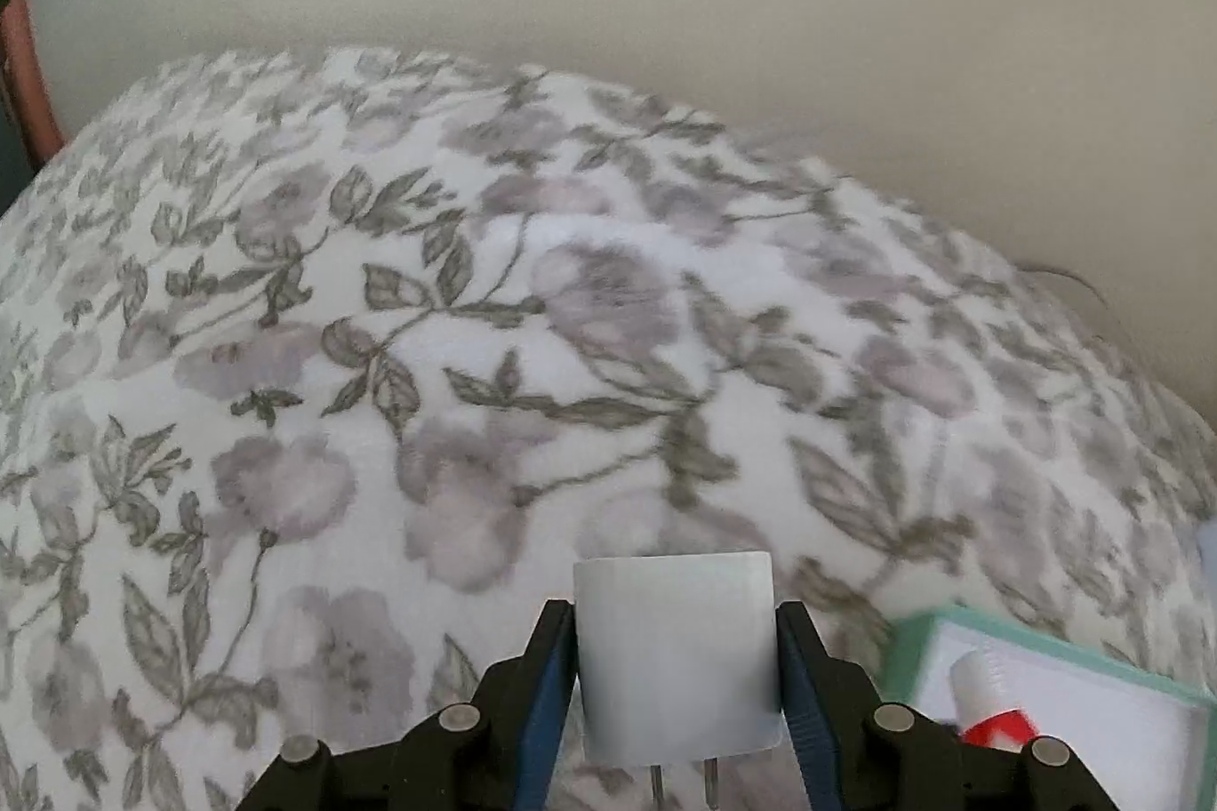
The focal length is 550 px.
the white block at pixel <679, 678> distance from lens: 9.9 centimetres
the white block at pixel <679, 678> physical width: 3.9 centimetres
